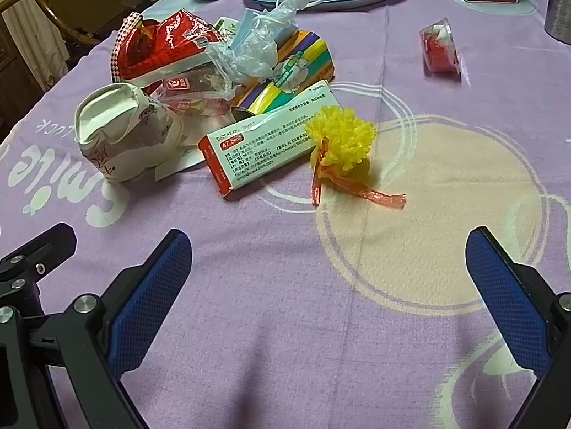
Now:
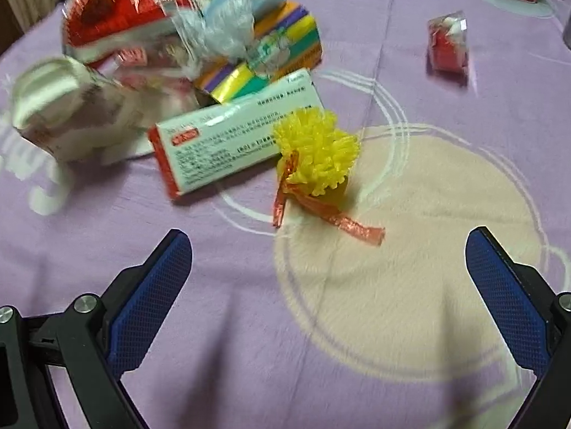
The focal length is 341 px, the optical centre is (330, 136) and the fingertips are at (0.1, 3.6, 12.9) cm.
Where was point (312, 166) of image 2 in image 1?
[340, 144]
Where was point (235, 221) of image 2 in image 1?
[280, 206]
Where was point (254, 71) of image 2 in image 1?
[281, 88]
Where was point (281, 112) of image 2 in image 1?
[309, 115]
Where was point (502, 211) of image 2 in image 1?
[502, 173]
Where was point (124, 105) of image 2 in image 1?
[172, 125]
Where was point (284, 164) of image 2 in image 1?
[316, 152]
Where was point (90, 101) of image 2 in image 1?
[144, 121]
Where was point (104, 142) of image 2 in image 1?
[154, 161]
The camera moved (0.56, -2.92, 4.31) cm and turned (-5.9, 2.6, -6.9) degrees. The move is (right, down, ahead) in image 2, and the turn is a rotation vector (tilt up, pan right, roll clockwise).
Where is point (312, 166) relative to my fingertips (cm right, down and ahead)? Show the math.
In image 1: (340, 144)
Lens distortion: small
Without the rotation = (340, 144) rotated by (5.9, -2.6, 6.9) degrees = (326, 109)
Disparity in y = 109 - 166 = -57 px
Pixels from centre = 109 - 136 = -27 px
Depth = (focal length * move down - pixels from centre * move ahead) / disparity = (341 * (-2.92) - (-27) * 4.31) / (-57) = (-995.72 - (-116.37)) / (-57) = -879.35 / (-57) = 15.4 cm
Right of the camera = (x - centre x) * depth / focal length = (312 - 330) * 15.4 / 341 = -0.8 cm
Down from the camera = (y - centre y) * depth / focal length = (166 - 136) * 15.4 / 341 = 1.4 cm
Offset = (right, down, depth) - fingertips = (-0.8, 1.4, 15.4) - (0.1, 3.6, 12.9) = (-0.9, -2.2, 2.5) cm
If I closed now, would that point be between the fingertips? no
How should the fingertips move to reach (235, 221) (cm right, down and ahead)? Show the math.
In image 1: (280, 206)
Lens distortion: small
Without the rotation = (280, 206) rotated by (5.9, -2.6, 6.9) degrees = (259, 163)
Disparity in y = 163 - 221 = -58 px
Pixels from centre = 163 - 136 = 27 px
Depth = (focal length * move down - pixels from centre * move ahead) / disparity = (341 * (-2.92) - 27 * 4.31) / (-58) = (-995.72 - 116.37) / (-58) = -1112.09 / (-58) = 19.2 cm
Right of the camera ≈ -5.6 cm
Down from the camera ≈ 5.0 cm
Offset = (right, down, depth) - fingertips = (-5.6, 5.0, 19.2) - (0.1, 3.6, 12.9) = (-5.7, 1.4, 6.3) cm
If I closed now, would that point be between the fingertips? no
